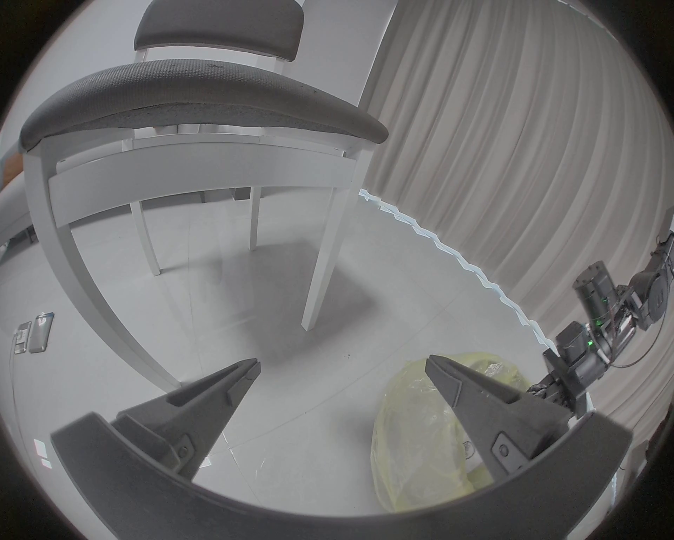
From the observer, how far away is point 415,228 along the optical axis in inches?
54.84

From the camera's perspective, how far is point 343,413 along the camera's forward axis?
317 mm

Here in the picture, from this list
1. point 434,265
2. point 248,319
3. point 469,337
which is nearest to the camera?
point 248,319

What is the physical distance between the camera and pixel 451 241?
3.939 ft

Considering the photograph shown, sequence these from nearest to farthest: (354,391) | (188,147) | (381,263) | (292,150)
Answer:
(188,147), (292,150), (354,391), (381,263)

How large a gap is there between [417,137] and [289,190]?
111.8 cm

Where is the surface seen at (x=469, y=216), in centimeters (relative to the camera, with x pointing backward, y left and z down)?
(-106.2, -91.9, -37.8)

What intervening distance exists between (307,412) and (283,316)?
240 mm

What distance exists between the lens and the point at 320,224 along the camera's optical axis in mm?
932

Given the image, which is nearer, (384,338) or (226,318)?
(226,318)

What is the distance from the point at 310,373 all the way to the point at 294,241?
528mm

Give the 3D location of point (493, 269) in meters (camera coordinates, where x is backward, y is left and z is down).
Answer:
(-0.992, -1.053, -0.012)

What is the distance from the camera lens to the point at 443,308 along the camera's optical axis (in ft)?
2.252

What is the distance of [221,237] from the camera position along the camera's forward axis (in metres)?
0.630

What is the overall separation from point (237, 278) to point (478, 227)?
4.671 feet

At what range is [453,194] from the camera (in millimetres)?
1138

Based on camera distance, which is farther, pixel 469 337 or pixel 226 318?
pixel 469 337

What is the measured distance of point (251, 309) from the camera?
445 millimetres

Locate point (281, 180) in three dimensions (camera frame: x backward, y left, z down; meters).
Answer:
(-0.168, 0.056, -0.092)

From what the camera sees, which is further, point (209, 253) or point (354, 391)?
point (209, 253)

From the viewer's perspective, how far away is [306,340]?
43.0 cm

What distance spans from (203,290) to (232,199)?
0.692 meters

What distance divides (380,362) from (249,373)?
1.402 feet
